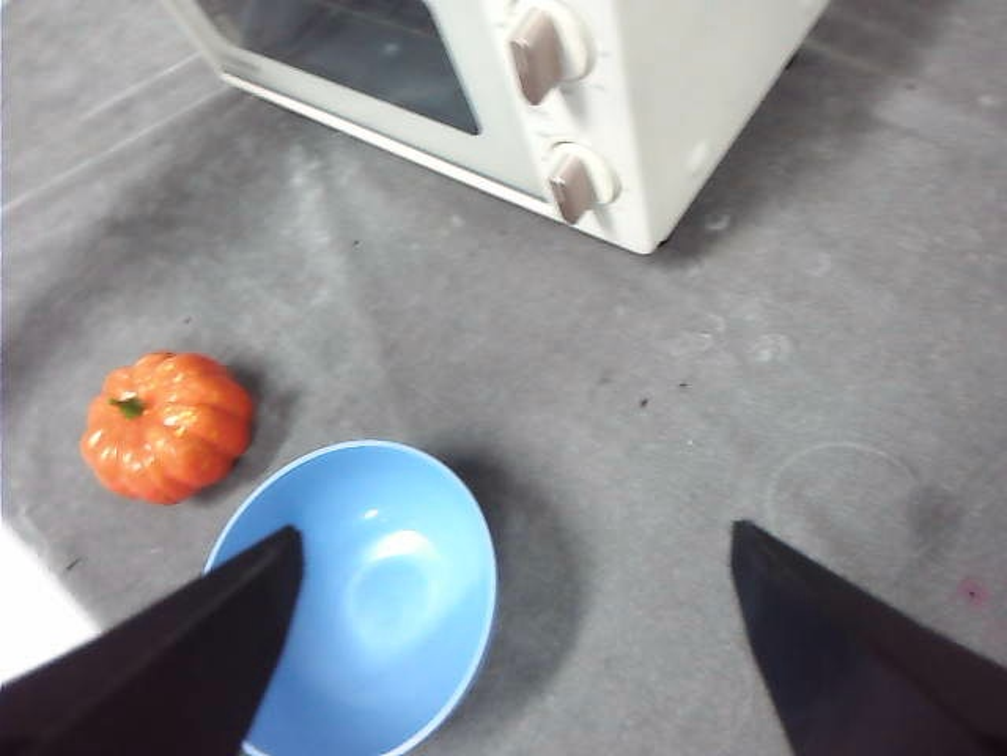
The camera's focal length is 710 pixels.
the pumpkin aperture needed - 8.8 centimetres.
